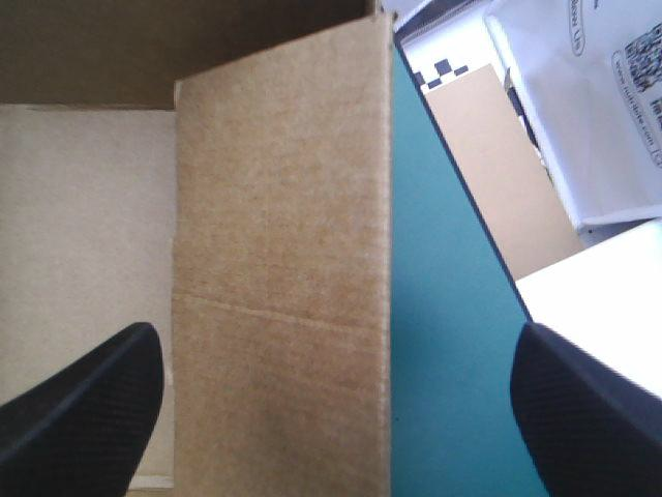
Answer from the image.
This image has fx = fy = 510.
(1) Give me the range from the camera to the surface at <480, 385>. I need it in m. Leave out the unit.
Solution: 0.240
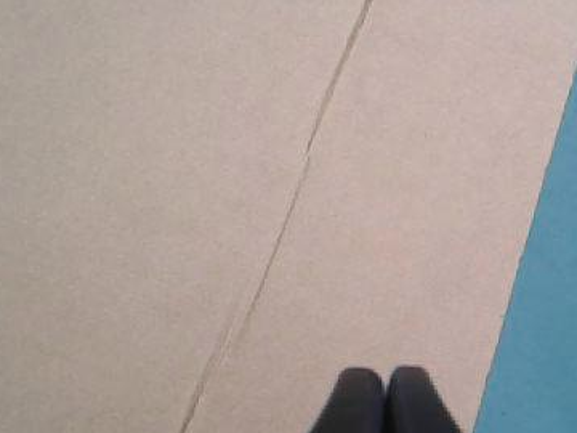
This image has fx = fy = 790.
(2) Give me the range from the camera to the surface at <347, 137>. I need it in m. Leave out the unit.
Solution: 0.330
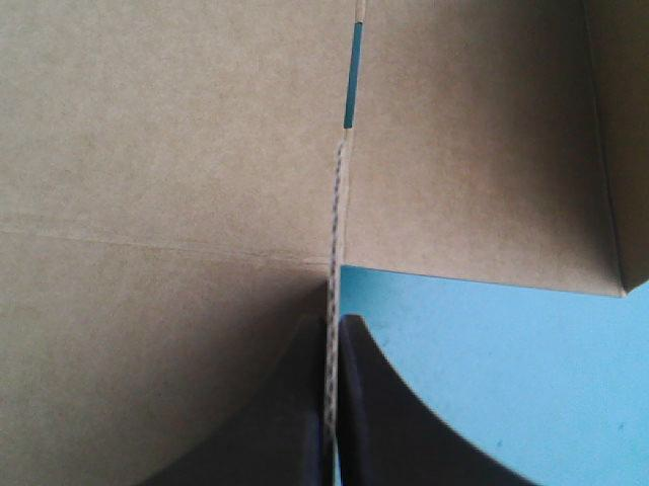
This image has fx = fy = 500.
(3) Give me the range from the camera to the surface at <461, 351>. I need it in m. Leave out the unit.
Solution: 0.294
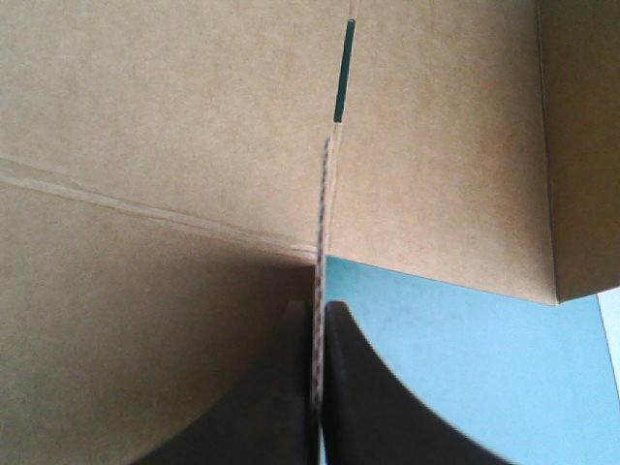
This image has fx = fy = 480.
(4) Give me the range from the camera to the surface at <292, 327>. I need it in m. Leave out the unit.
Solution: 0.102
